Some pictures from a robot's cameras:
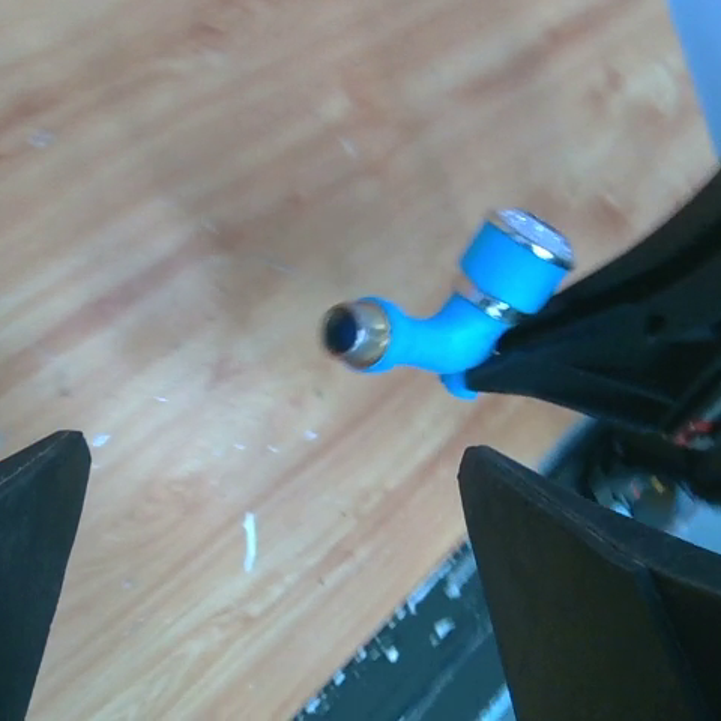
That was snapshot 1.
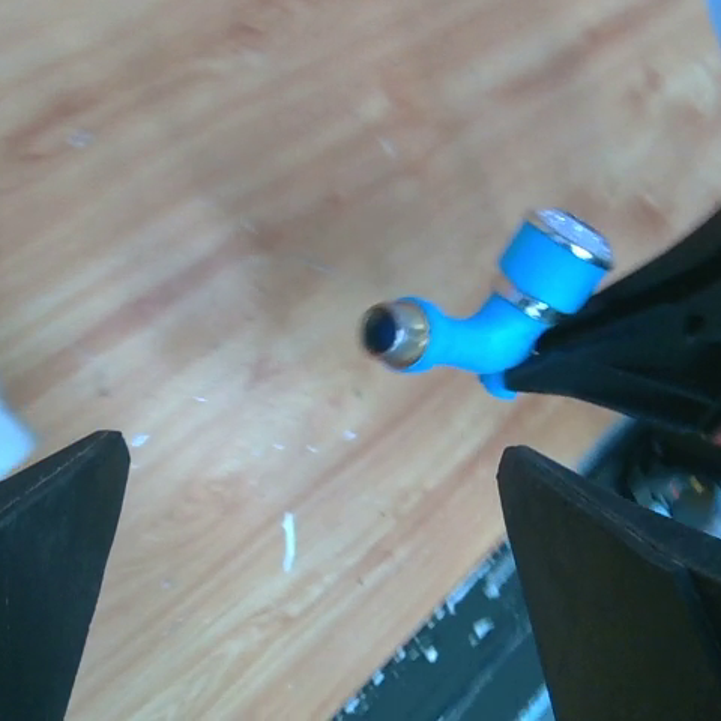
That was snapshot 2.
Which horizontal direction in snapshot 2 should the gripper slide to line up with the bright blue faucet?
Right.
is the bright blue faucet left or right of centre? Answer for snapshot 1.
Right.
